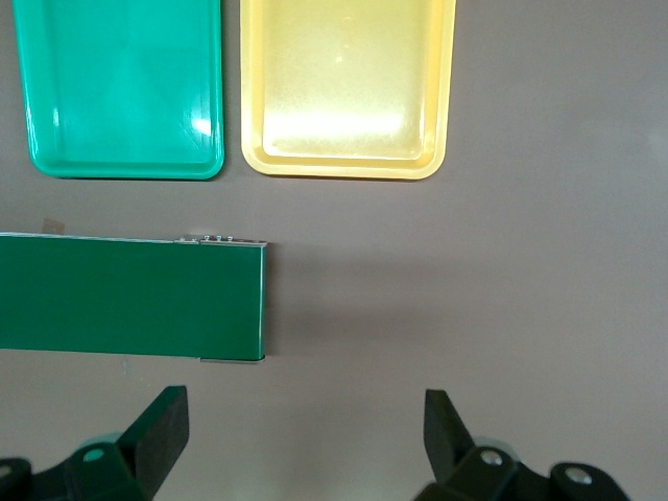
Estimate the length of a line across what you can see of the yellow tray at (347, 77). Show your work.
Physical size ≈ 26.7 cm
Edges: (242, 89), (449, 89)
Size in pixels = 449 - 242 = 207 px
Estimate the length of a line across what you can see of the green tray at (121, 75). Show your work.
Physical size ≈ 24.9 cm
Edges: (23, 89), (220, 89)
Size in pixels = 220 - 23 = 197 px
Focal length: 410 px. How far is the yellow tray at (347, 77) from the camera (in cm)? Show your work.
Distance from the camera = focal length * physical size / size in pixels = 410 * 26.7 / 207 = 52.9 cm
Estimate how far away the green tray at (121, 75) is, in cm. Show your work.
Distance from the camera = focal length * physical size / size in pixels = 410 * 24.9 / 197 = 51.8 cm
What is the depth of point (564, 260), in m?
0.57
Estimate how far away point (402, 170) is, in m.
0.54
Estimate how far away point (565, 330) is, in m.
0.59
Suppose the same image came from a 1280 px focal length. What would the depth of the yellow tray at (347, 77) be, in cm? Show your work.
Distance from the camera = focal length * physical size / size in pixels = 1280 * 26.7 / 207 = 165.1 cm
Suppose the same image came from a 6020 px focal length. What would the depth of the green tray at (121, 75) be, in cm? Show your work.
Distance from the camera = focal length * physical size / size in pixels = 6020 * 24.9 / 197 = 760.9 cm
